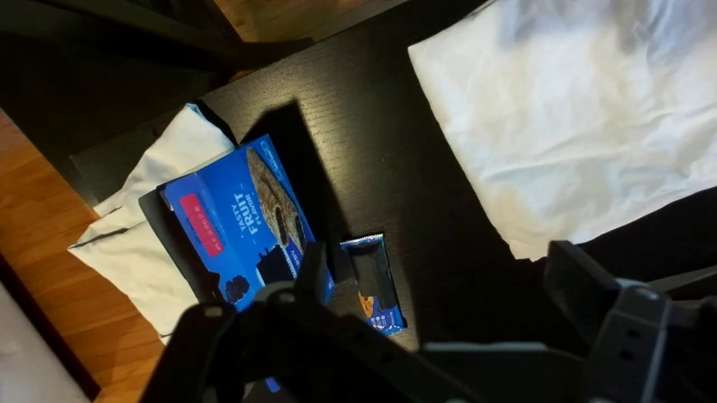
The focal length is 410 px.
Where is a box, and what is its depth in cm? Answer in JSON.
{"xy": [241, 213], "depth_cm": 35.4}
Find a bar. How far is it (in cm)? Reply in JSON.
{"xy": [374, 282], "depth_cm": 50.2}
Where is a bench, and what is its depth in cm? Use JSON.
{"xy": [386, 153], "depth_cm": 43.9}
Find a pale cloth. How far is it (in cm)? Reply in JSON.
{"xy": [142, 268], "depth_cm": 50.2}
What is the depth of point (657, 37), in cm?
35.4
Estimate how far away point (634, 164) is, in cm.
38.5
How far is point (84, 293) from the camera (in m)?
1.470
